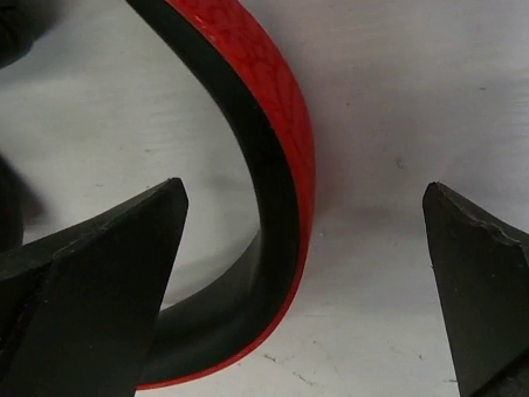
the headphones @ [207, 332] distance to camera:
0.155 m
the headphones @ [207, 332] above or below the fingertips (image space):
below
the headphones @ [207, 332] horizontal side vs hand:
left
